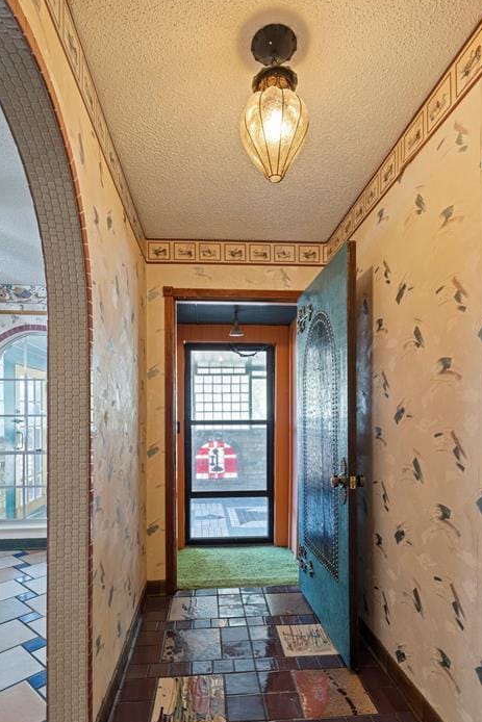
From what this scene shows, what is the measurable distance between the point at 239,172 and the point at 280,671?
235cm

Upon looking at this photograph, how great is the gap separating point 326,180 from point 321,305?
65 centimetres

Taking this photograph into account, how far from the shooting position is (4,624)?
2469 millimetres

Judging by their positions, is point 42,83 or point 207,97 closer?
point 42,83

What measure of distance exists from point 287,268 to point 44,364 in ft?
8.88

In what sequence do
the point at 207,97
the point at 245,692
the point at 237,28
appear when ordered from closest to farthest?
1. the point at 237,28
2. the point at 207,97
3. the point at 245,692

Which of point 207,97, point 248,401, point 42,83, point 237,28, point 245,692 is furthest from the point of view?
point 248,401

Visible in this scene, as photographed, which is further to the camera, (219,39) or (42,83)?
(219,39)

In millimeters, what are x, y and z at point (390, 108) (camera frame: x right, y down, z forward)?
(569, -959, 1601)

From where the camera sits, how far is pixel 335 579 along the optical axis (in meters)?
2.14

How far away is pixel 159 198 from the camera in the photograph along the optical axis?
228 centimetres

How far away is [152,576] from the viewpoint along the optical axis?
110 inches

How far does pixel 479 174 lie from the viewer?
4.28 feet

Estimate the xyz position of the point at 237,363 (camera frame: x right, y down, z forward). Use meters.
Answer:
(-0.03, 0.02, 4.42)

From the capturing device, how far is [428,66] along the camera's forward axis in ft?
4.58

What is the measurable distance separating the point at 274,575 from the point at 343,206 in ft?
8.58

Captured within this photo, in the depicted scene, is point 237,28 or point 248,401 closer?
point 237,28

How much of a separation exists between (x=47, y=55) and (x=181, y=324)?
323 centimetres

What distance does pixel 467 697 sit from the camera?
4.42ft

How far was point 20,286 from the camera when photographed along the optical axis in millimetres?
3968

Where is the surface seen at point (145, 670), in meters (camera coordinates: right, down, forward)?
(-0.44, 1.44, 2.02)

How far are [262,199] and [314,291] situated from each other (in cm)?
60

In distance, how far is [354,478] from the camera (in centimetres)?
195
